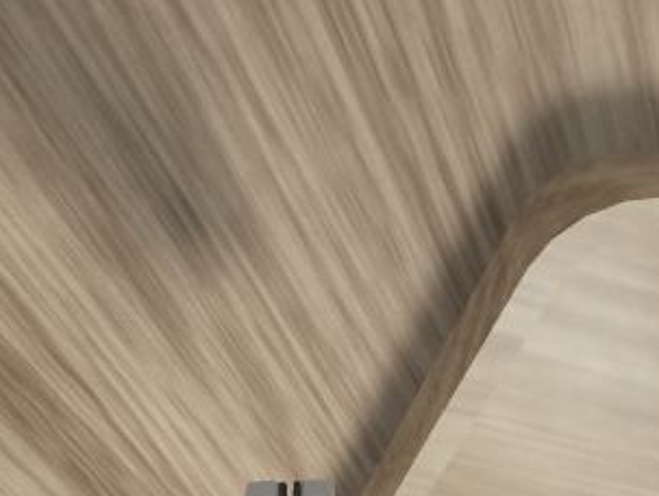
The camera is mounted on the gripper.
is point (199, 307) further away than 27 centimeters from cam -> no
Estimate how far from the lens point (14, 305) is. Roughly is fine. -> 14 centimeters
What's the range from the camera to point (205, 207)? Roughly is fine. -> 13 centimeters
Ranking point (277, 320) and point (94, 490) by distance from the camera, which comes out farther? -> point (94, 490)
